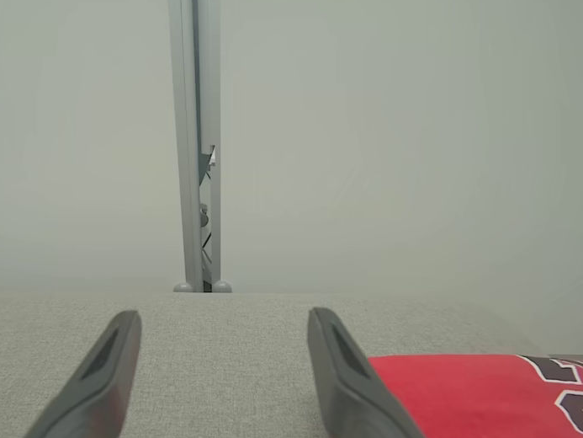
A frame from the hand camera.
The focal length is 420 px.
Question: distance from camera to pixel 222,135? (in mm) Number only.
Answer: 731

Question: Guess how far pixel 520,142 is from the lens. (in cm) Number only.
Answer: 79.1

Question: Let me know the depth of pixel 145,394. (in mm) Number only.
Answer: 304

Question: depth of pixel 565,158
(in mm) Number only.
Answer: 807

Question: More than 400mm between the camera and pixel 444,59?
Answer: yep

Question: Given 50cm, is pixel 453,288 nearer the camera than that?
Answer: nope

